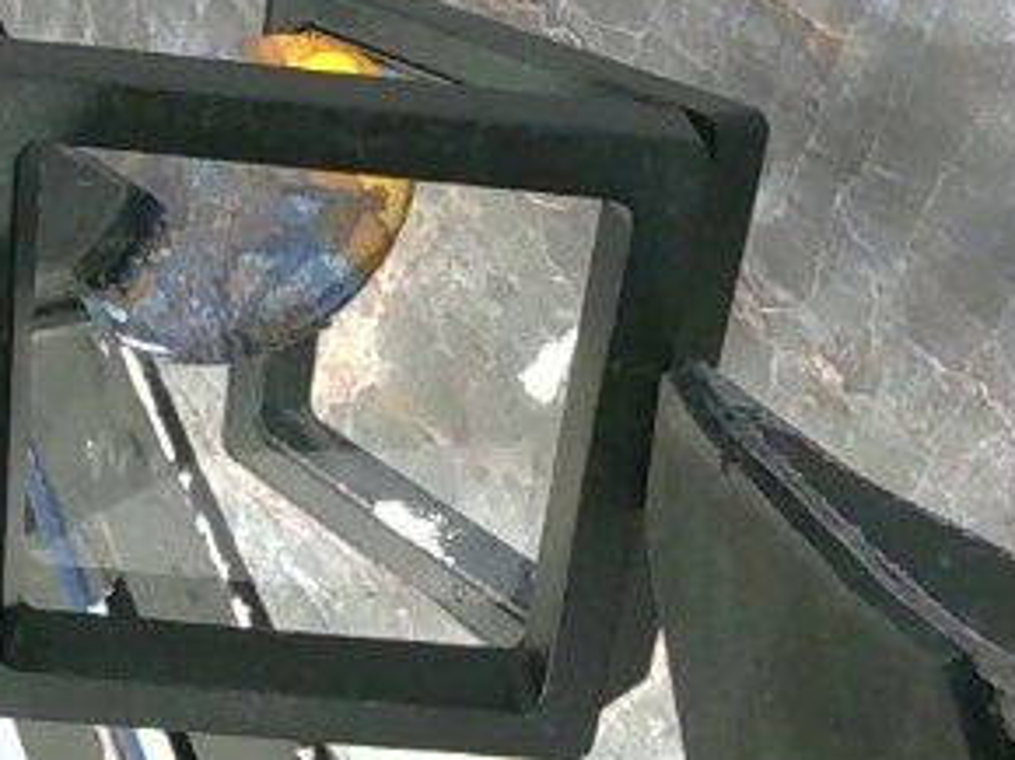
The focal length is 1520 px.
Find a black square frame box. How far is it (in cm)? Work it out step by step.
Location: (320, 688)
Endpoints: (283, 736), (336, 76)
Apparent span = sqrt((336 - 283)^2 + (736 - 76)^2) = 662 px
Real span: about 6.7 cm
Distance from the camera = focal length * real span / apparent span = 1520 * 6.7 / 662 = 15.4 cm
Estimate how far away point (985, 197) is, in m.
0.184
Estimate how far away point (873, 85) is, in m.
0.195
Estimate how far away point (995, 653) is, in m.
0.078
